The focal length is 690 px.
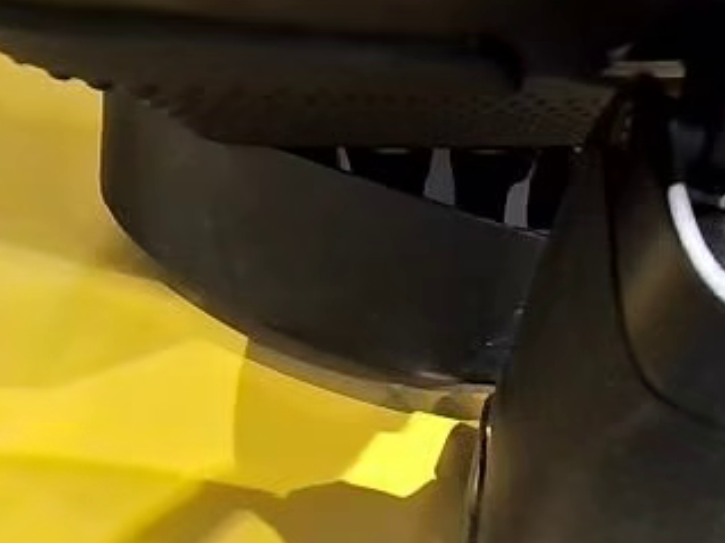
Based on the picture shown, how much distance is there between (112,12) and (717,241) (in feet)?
0.183

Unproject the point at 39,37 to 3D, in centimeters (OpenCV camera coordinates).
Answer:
(-2.9, -2.1, 6.6)

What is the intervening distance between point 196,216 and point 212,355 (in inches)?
1.05

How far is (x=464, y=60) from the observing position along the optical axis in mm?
63

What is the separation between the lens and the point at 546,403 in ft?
0.238

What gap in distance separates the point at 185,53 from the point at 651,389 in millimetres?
53

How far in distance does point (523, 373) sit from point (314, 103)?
0.126 ft

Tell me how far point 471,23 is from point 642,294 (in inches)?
1.12

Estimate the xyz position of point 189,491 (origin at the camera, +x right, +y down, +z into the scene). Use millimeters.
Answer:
(-28, 36, 118)

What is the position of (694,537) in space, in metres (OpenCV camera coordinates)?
(0.034, 0.027, 0.067)

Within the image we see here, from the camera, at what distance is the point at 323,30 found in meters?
0.062

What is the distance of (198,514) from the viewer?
4.57 inches

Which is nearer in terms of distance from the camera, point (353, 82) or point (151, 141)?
point (353, 82)

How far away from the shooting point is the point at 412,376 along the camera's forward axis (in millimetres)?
124

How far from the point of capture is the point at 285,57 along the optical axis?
0.065 metres

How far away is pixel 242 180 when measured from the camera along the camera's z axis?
4.92 inches

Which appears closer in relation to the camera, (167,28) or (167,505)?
(167,28)

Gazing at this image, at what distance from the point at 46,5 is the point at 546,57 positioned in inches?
1.75

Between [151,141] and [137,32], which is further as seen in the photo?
[151,141]

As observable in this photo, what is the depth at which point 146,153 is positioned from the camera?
12.8cm

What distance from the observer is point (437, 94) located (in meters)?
0.069
